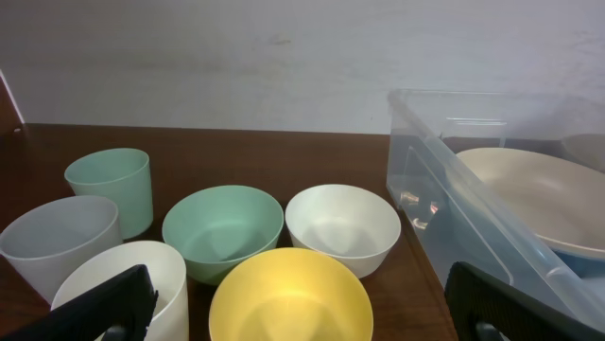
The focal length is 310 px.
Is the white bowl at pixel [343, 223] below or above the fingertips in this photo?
above
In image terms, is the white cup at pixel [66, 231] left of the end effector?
yes
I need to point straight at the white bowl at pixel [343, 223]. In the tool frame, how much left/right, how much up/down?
right 50mm / down 151mm
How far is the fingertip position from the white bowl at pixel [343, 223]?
289mm
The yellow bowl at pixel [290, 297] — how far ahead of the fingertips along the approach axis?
132mm
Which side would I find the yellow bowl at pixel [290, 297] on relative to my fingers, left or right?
left
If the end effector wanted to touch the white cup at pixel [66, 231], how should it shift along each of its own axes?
left 214mm / down 97mm / forward 151mm
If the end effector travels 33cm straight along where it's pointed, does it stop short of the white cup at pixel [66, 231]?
no
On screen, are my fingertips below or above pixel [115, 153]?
below
